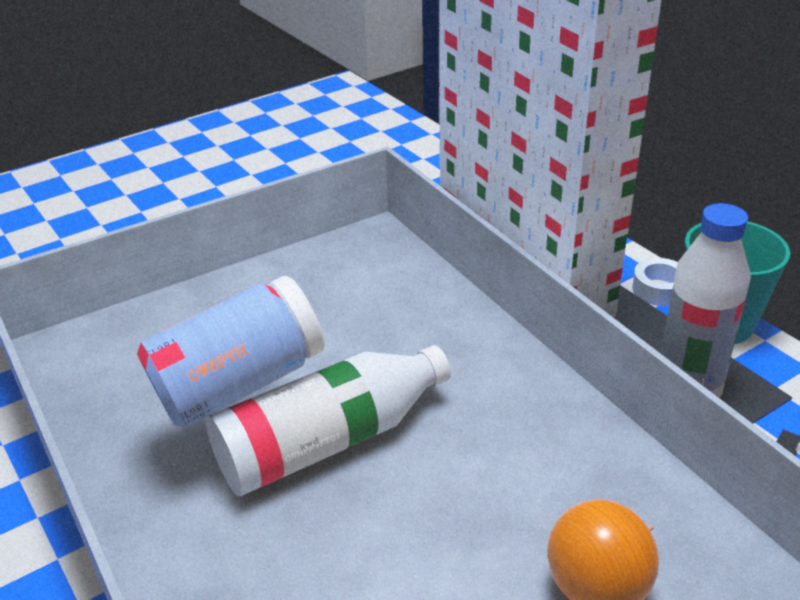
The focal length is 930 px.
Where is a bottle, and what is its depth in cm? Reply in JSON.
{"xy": [319, 415], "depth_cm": 65.7}
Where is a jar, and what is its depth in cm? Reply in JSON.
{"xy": [231, 350], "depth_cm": 63.1}
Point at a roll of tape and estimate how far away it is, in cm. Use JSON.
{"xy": [651, 287], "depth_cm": 82.9}
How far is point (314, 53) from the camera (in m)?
2.990
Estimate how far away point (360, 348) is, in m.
0.796
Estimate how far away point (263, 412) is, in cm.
64.9
